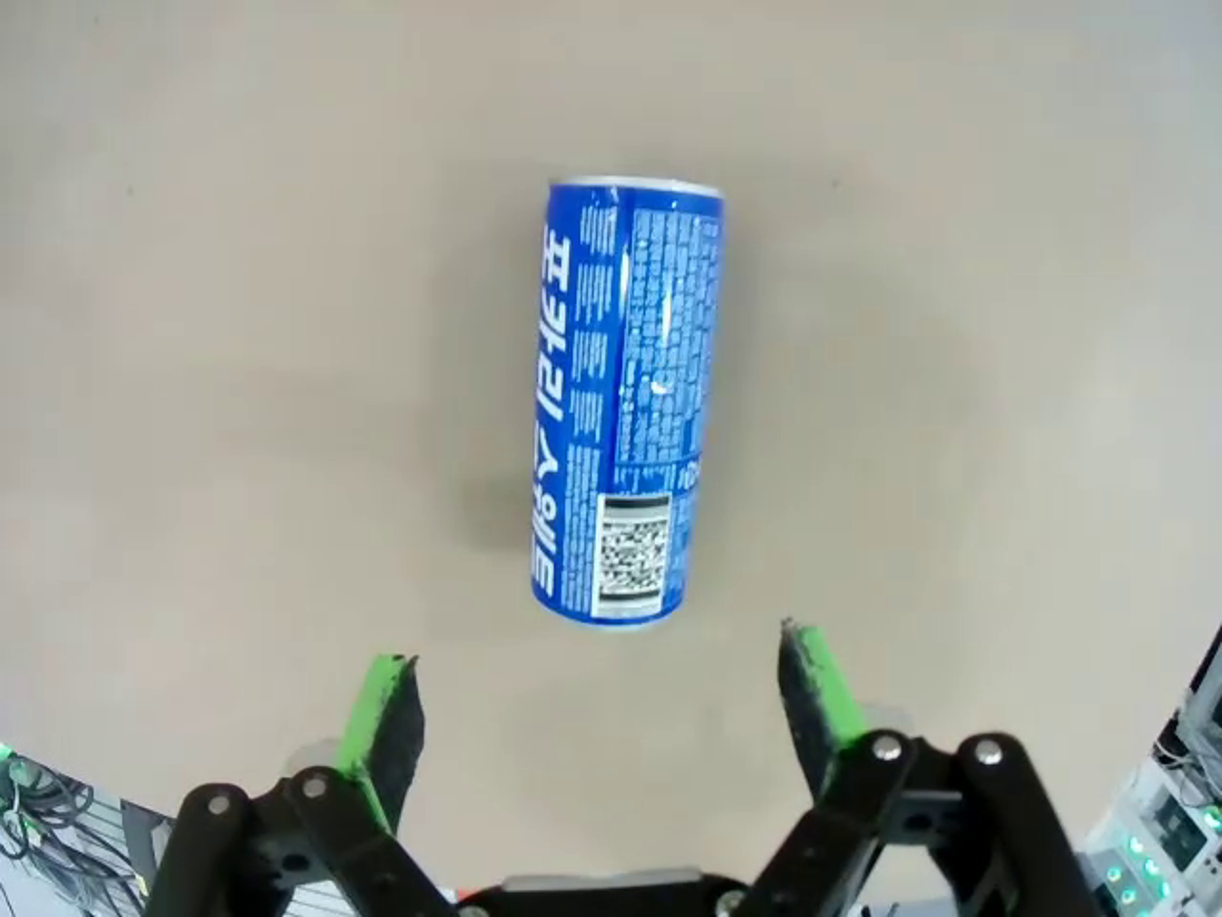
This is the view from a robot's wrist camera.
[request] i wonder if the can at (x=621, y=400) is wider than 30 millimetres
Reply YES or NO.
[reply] YES
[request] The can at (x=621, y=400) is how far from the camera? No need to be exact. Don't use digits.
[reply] one hundred eighty-six millimetres
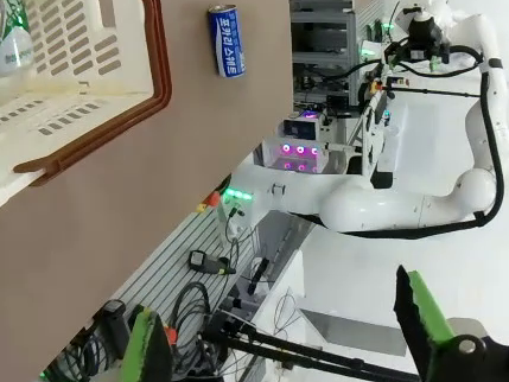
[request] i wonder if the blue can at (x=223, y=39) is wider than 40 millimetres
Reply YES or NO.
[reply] YES
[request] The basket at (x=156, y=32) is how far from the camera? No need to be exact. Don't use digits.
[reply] three hundred thirty-five millimetres
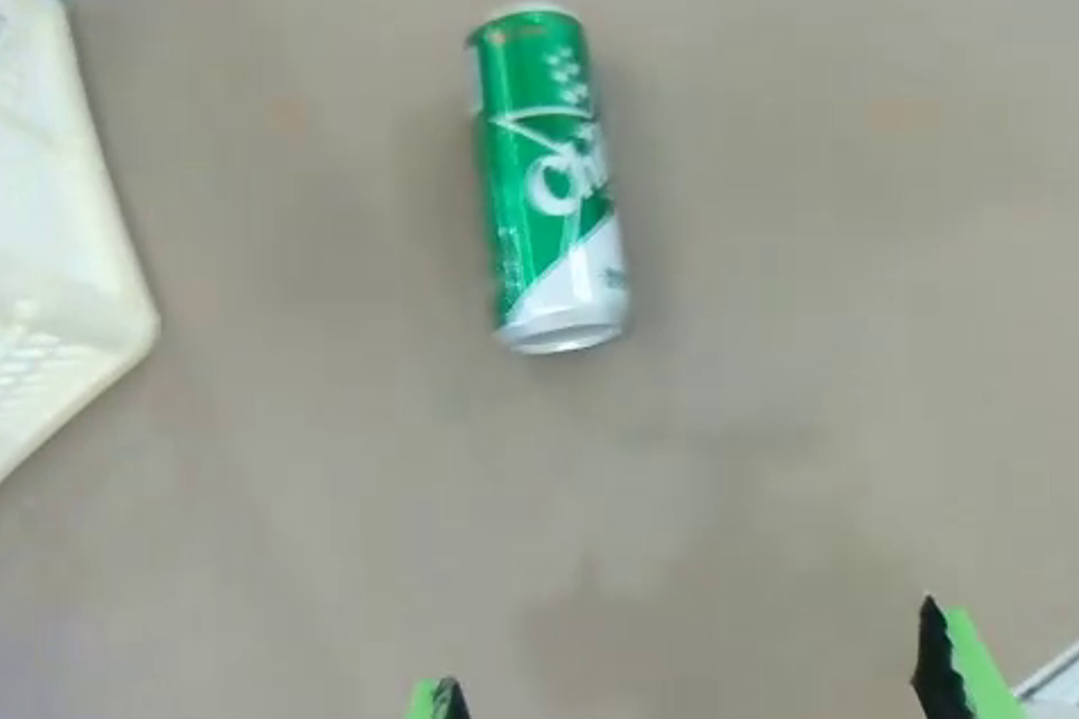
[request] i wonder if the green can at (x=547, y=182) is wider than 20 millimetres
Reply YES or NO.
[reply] YES
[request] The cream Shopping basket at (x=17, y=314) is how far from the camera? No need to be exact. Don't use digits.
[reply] two hundred forty millimetres
